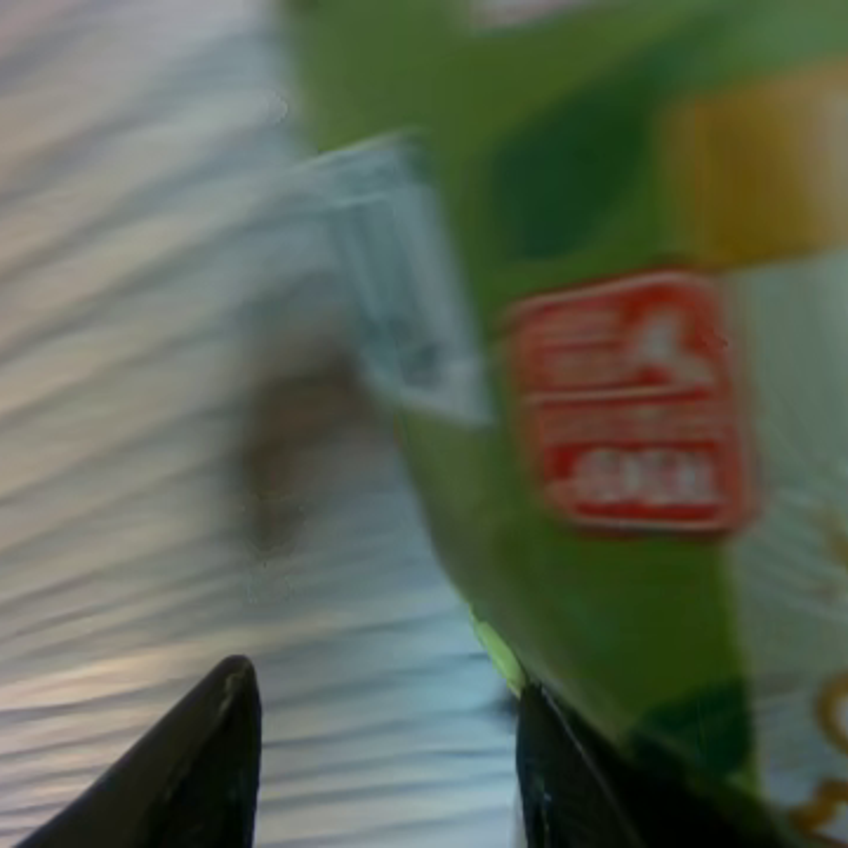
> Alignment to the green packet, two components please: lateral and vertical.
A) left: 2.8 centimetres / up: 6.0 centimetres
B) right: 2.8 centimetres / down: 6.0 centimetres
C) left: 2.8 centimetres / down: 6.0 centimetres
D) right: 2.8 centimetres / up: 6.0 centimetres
D
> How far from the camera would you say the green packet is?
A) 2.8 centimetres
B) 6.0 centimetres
B
